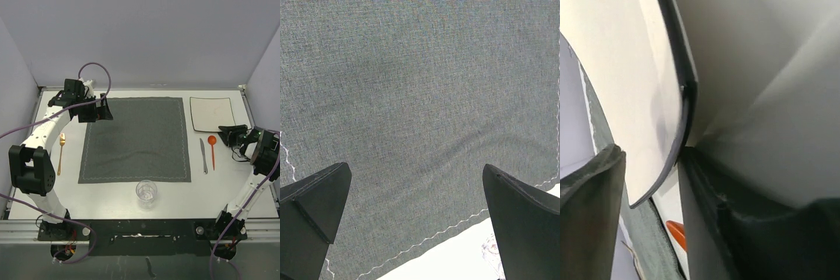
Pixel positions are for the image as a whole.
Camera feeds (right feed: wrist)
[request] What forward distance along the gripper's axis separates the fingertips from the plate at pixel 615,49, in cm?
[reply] ~5.0 cm
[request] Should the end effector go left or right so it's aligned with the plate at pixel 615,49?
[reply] Left
